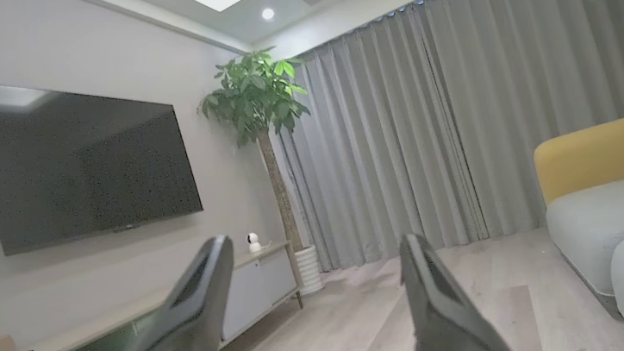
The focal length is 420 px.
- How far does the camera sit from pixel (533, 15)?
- 331.2 centimeters.
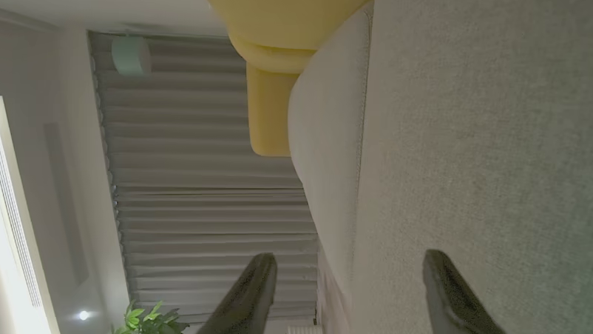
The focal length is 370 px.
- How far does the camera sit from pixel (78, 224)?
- 377.5 centimeters.
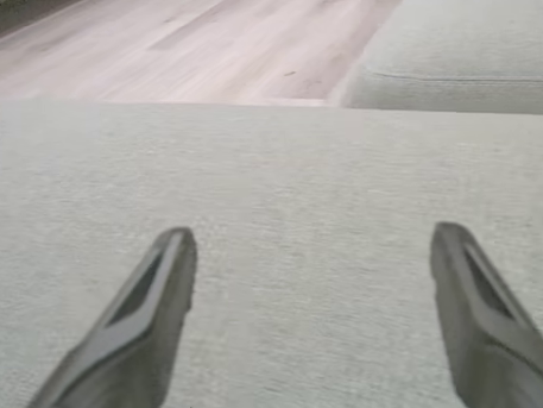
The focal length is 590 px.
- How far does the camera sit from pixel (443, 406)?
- 20.7 centimeters.
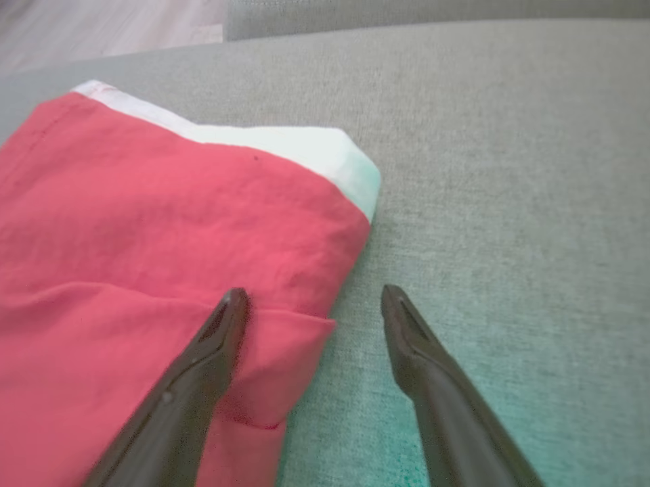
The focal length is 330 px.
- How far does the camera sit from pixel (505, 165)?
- 15.2 centimeters.
